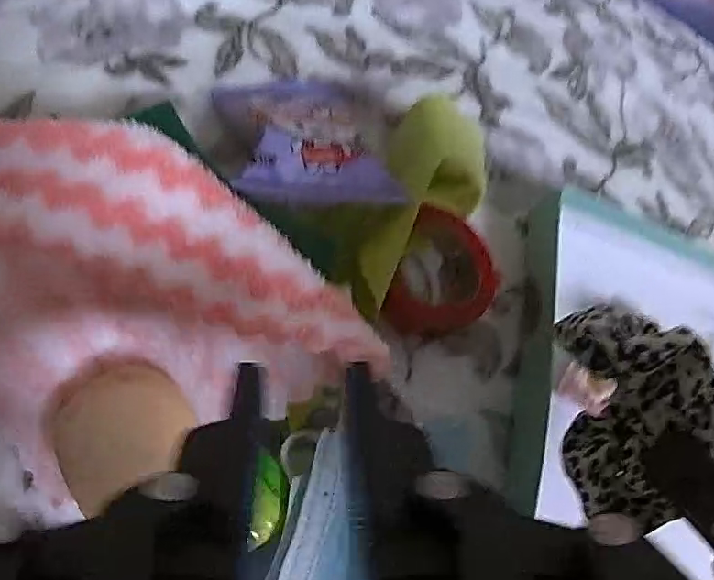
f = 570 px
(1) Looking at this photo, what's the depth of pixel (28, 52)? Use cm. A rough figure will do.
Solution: Approximately 22 cm.
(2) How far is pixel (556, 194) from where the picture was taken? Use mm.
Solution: It's 253 mm away.
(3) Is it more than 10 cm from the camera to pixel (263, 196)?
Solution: Yes
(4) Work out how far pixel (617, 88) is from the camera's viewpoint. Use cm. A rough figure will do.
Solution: 35 cm, roughly.
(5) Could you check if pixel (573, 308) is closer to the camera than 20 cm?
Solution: No
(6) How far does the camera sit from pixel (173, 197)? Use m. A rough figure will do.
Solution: It's about 0.15 m away.
